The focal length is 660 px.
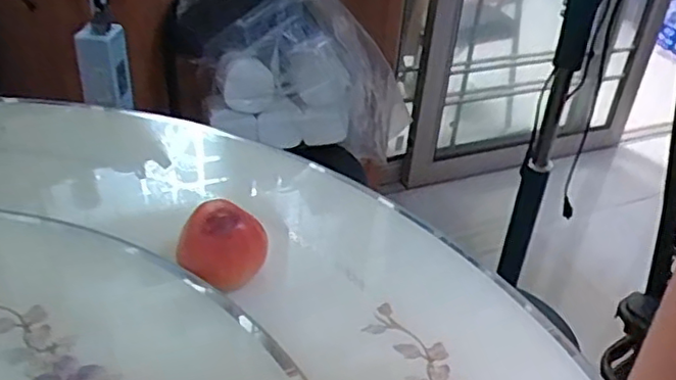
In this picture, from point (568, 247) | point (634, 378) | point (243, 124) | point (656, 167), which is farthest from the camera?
point (656, 167)

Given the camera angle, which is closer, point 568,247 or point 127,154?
point 127,154

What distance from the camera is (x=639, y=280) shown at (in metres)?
2.176

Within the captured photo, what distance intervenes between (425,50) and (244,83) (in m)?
0.775

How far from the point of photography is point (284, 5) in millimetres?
1290

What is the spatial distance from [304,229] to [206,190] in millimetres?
313

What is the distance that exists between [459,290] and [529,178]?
0.813 m

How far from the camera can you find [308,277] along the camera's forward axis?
1855 millimetres

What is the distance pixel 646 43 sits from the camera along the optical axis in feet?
7.034

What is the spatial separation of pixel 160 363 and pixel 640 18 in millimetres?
2061

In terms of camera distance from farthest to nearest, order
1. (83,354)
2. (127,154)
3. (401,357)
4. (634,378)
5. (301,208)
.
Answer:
1. (301,208)
2. (127,154)
3. (401,357)
4. (83,354)
5. (634,378)

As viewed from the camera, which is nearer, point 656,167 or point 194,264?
point 194,264

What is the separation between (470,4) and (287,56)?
87.3 cm

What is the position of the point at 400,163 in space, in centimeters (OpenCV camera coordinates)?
(19.3, -8.0, 202.7)

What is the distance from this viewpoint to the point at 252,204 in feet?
5.509

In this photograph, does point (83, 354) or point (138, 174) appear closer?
point (83, 354)

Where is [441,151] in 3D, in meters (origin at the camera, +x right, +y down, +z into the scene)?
(0.323, -0.119, 2.050)

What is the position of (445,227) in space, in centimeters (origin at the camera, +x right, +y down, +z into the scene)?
(35.7, 12.3, 217.6)

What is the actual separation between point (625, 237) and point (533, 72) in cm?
62.3

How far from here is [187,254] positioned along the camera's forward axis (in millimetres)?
564

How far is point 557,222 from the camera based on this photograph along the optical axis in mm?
2075

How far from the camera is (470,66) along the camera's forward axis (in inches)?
78.58

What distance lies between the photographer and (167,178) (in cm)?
154.5
